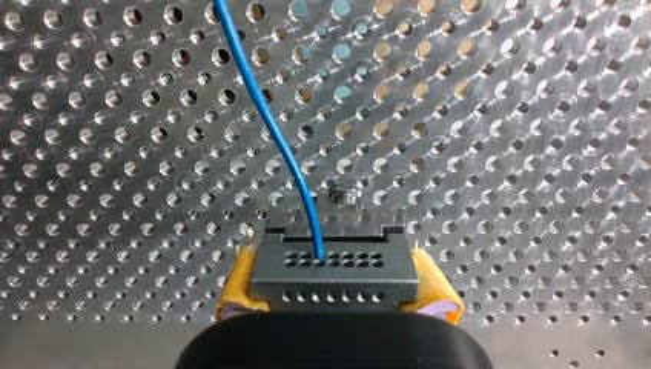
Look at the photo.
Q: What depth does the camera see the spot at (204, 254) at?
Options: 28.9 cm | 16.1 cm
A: 28.9 cm
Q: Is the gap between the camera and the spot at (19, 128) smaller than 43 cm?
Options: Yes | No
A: Yes
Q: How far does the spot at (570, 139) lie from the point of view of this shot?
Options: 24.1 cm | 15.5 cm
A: 24.1 cm
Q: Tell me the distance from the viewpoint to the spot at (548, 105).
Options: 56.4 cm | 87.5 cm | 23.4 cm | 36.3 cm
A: 23.4 cm
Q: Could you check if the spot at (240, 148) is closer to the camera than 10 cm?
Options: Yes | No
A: No
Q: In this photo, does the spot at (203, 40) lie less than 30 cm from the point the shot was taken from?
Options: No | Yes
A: Yes
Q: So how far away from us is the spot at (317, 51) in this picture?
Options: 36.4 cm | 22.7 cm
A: 22.7 cm
